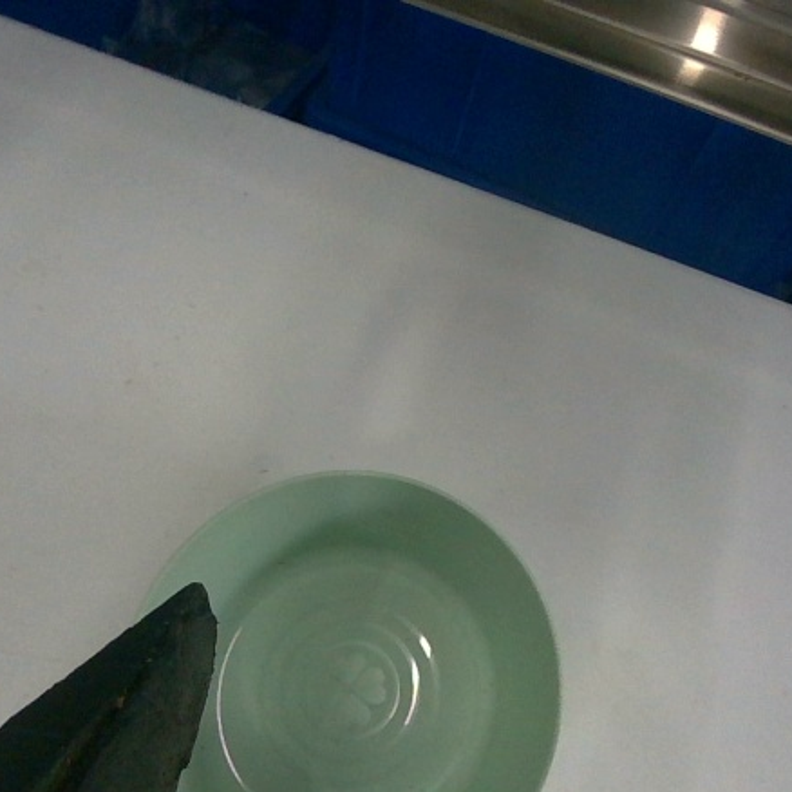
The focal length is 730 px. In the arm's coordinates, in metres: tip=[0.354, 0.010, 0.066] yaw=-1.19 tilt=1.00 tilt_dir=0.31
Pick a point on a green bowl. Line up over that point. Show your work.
Green bowl: at (378, 724)
Spot straight below the gripper: (420, 734)
Error right in the picture: about -0.014 m
Error up in the picture: about 0.003 m
Picture right, in the arm's axes = (cos(yaw), sin(yaw)) = (cos(-1.19), sin(-1.19)) = (0.372, -0.928)
Picture up, in the arm's axes = (-sin(yaw), cos(yaw)) = (0.928, 0.372)
Move = error right * picture right + error up * picture up = -0.014 * (0.372, -0.928) + 0.003 * (0.928, 0.372) = (-0.002, 0.014) m
Target = tip + move = (0.354, 0.010) + (-0.002, 0.014) = (0.352, 0.024) m
Distance to move = sqrt((-0.002)^2 + 0.014^2) = 0.014 m
Lined up to begin with (within 0.02 m)? 0.014 < 0.02, so yes
